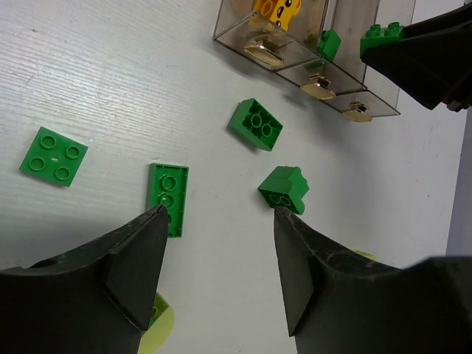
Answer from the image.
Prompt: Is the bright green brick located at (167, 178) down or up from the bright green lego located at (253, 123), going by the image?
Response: Down

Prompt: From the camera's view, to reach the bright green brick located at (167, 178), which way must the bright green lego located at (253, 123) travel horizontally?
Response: Left

